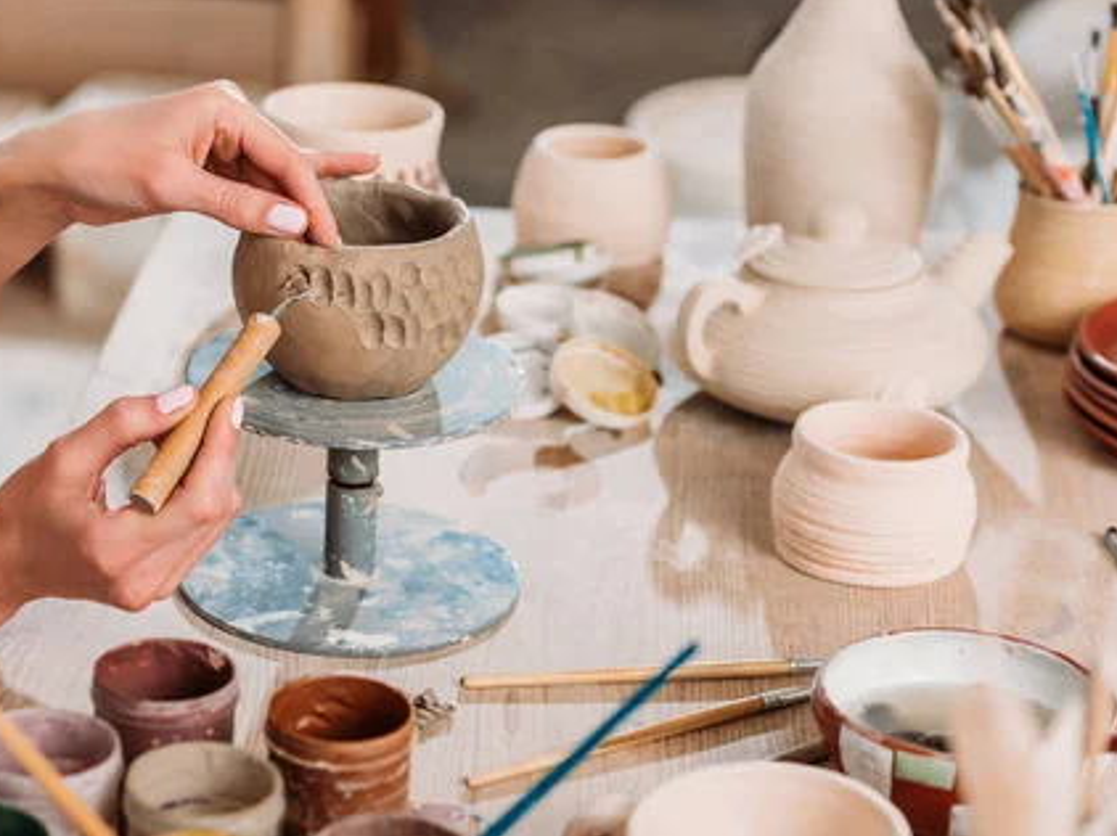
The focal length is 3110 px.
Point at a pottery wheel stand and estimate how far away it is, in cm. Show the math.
Pixel: (353, 533)
Edge pixels: (271, 644), (493, 345)
Size in the image = √((493 − 271)² + (644 − 345)²) = 372 px
Real size ≈ 16.3 cm
Depth = focal length × real size ÷ size in the image = 3110 × 16.3 ÷ 372 = 136.3 cm
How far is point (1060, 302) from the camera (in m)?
1.620
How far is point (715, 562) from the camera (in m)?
1.412
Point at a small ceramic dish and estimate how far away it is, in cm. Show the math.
Pixel: (917, 710)
Edge pixels: (835, 763), (1049, 649)
Size in the image = √((1049 − 835)² + (763 − 649)²) = 242 px
Real size ≈ 9.6 cm
Depth = focal length × real size ÷ size in the image = 3110 × 9.6 ÷ 242 = 123.4 cm
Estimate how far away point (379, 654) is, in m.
1.312
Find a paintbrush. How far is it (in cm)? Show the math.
Pixel: (655, 734)
Edge pixels: (464, 784), (808, 691)
Size in the image = √((808 − 464)² + (784 − 691)²) = 356 px
Real size ≈ 14.6 cm
Depth = focal length × real size ÷ size in the image = 3110 × 14.6 ÷ 356 = 127.5 cm
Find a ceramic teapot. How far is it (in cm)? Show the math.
Pixel: (837, 318)
Edge pixels: (673, 337), (985, 297)
Size in the image = √((985 − 673)² + (337 − 297)²) = 315 px
Real size ≈ 15.3 cm
Depth = focal length × real size ÷ size in the image = 3110 × 15.3 ÷ 315 = 151.1 cm
